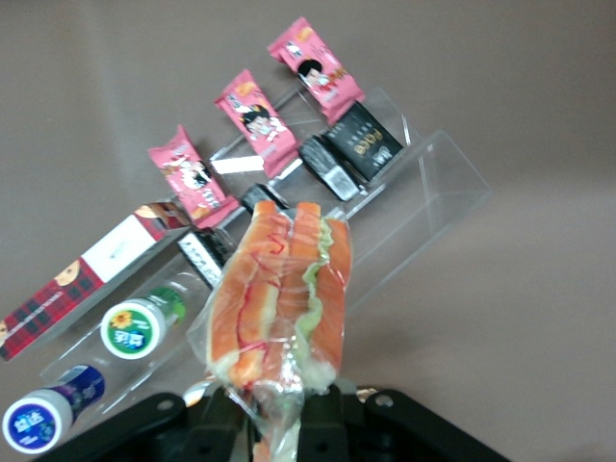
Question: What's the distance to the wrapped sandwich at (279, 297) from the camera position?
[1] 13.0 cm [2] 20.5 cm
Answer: 1

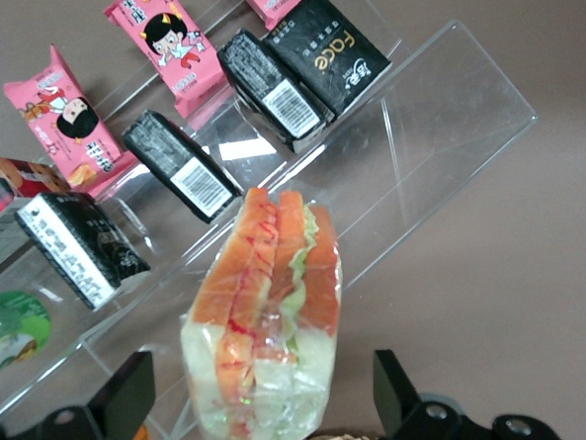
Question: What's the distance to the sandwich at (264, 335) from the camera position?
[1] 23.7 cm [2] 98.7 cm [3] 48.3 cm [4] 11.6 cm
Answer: 4

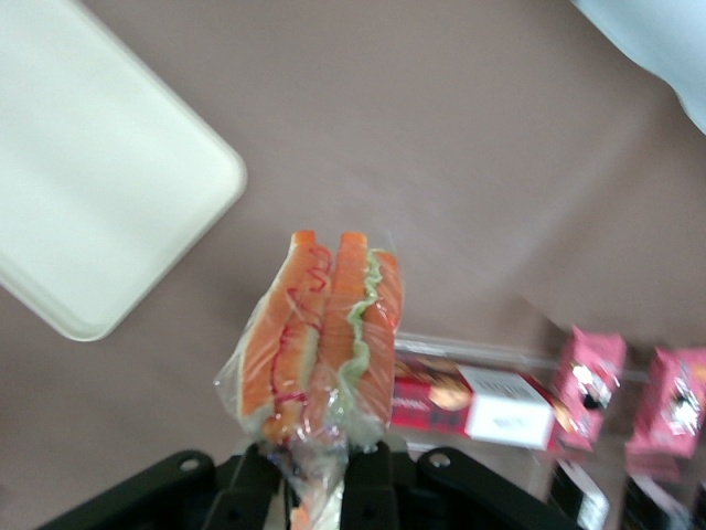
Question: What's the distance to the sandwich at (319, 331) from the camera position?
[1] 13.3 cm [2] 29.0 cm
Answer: 1

